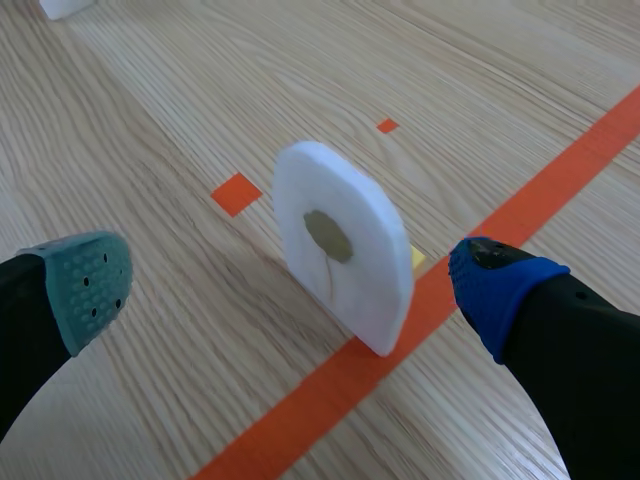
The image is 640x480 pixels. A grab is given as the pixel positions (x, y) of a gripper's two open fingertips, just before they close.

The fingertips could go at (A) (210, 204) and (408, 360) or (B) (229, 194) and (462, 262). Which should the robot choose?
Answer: B

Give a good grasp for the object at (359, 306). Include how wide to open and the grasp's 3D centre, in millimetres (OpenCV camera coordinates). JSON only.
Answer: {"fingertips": [[245, 167], [458, 325]], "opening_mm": 84, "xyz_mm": [4, -1, 119]}

